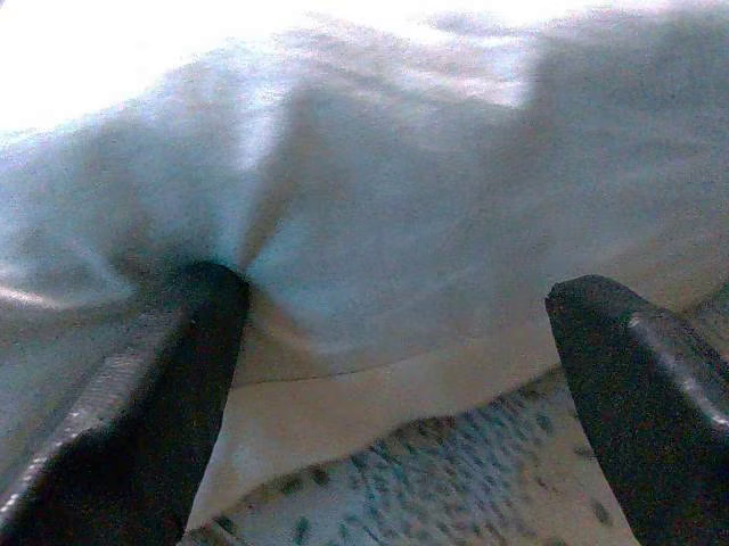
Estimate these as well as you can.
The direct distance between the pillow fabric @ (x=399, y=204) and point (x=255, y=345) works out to 44 mm.
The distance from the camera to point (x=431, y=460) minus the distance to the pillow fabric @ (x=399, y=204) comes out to 87 mm.
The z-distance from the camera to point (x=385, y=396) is 122 mm.
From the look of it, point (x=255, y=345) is 104 mm from the camera.
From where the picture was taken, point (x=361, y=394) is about 120 mm away.
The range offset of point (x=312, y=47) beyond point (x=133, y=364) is 20 mm.
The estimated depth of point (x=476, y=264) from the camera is 108 mm.
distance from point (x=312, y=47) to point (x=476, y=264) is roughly 58 mm
